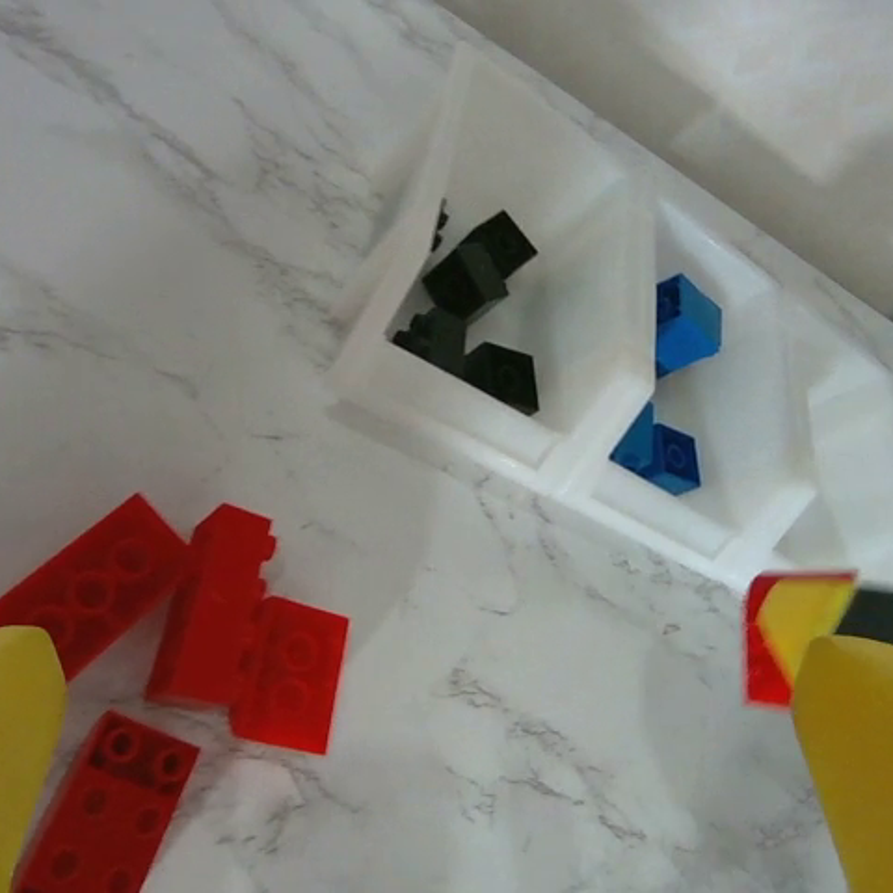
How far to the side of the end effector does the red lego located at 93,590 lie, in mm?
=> Approximately 105 mm left.
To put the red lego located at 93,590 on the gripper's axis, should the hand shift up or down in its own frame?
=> You'd move down.
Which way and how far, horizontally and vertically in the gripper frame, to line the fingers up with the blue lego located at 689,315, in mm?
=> It's 138 mm right and 59 mm down.
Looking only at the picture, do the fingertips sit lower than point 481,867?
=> No.
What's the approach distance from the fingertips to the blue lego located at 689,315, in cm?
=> About 30.6 cm.
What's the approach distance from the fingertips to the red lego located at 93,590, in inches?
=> 4.1 in or so.
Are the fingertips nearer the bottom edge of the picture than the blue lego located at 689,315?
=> Yes.
